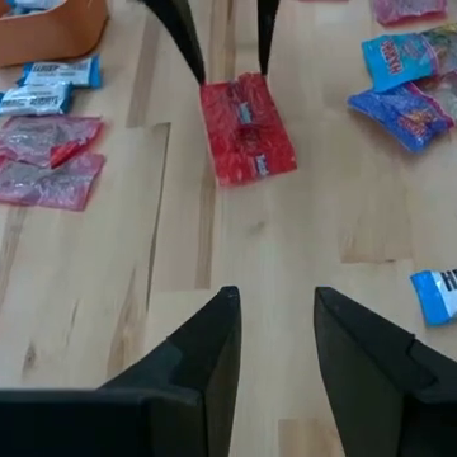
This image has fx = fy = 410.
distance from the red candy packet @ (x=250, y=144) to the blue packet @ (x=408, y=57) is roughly 139 mm
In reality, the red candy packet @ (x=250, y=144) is 59 mm wide.
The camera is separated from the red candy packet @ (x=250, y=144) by 321 mm.
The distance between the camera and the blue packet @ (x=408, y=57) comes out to 317 mm.
